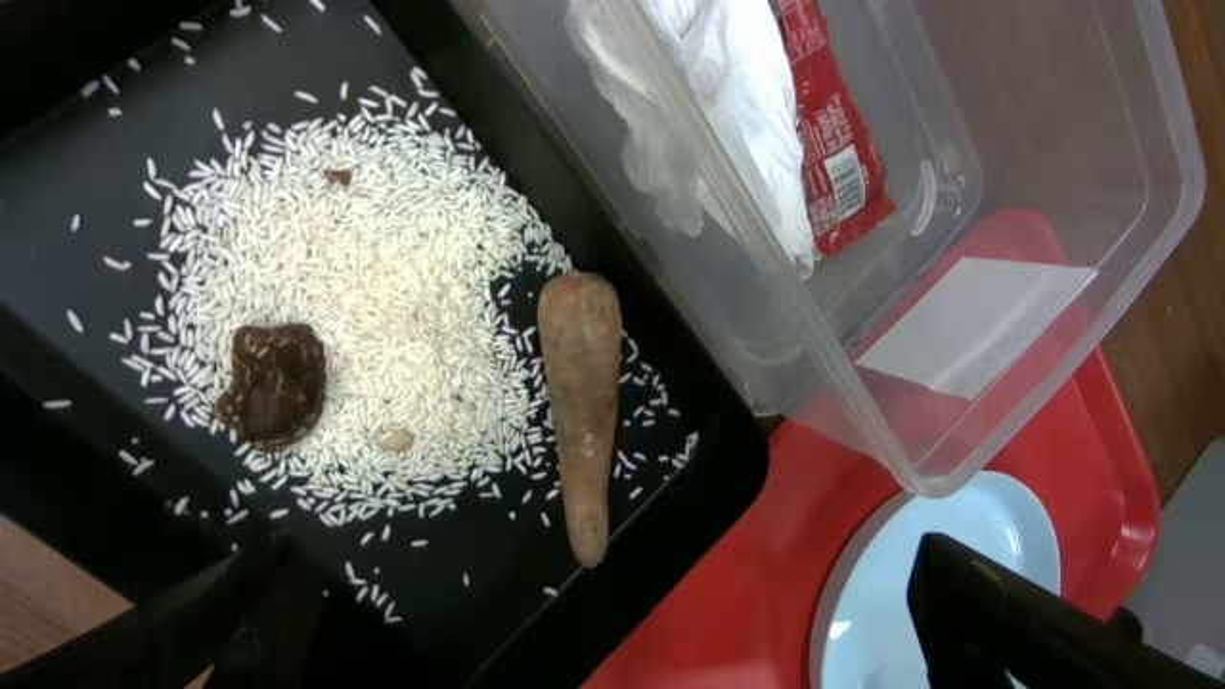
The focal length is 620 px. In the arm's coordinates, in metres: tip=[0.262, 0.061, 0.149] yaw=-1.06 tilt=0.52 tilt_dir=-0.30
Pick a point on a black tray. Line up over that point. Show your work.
Black tray: at (115, 115)
Going straight down, the gripper lands at: (455, 391)
Offset right in the image: about -0.103 m
Offset up in the image: about 0.094 m
Image right, in the arm's axes = (cos(yaw), sin(yaw)) = (cos(-1.06), sin(-1.06)) = (0.489, -0.872)
Image up, in the arm's axes = (-sin(yaw), cos(yaw)) = (0.872, 0.489)
Move = offset right * image right + offset up * image up = -0.103 * (0.489, -0.872) + 0.094 * (0.872, 0.489) = (0.032, 0.136) m
New position = tip + move = (0.262, 0.061) + (0.032, 0.136) = (0.294, 0.197) m
Distance to move = sqrt(0.032^2 + 0.136^2) = 0.140 m
Lined up already (within 0.02 m)? 0.140 >= 0.02, so no
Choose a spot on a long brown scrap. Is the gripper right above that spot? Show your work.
Long brown scrap: at (579, 410)
Going straight down, the gripper lands at: (455, 391)
Offset right in the image: about 0.043 m
Offset up in the image: about -0.006 m
Image right, in the arm's axes = (cos(yaw), sin(yaw)) = (cos(-1.06), sin(-1.06)) = (0.489, -0.872)
Image up, in the arm's axes = (-sin(yaw), cos(yaw)) = (0.872, 0.489)
Move = offset right * image right + offset up * image up = 0.043 * (0.489, -0.872) + (-0.006) * (0.872, 0.489) = (0.016, -0.040) m
New position = tip + move = (0.262, 0.061) + (0.016, -0.040) = (0.278, 0.021) m
Distance to move = sqrt(0.016^2 + (-0.040)^2) = 0.043 m
Lined up (within 0.02 m)? 0.043 >= 0.02, so no
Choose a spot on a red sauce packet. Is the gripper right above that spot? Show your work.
Red sauce packet: at (833, 134)
Going straight down, the gripper lands at: (455, 391)
Offset right in the image: about 0.163 m
Offset up in the image: about 0.109 m
Image right, in the arm's axes = (cos(yaw), sin(yaw)) = (cos(-1.06), sin(-1.06)) = (0.489, -0.872)
Image up, in the arm's axes = (-sin(yaw), cos(yaw)) = (0.872, 0.489)
Move = offset right * image right + offset up * image up = 0.163 * (0.489, -0.872) + 0.109 * (0.872, 0.489) = (0.175, -0.089) m
New position = tip + move = (0.262, 0.061) + (0.175, -0.089) = (0.437, -0.028) m
Distance to move = sqrt(0.175^2 + (-0.089)^2) = 0.196 m
Lined up (within 0.02 m)? 0.196 >= 0.02, so no
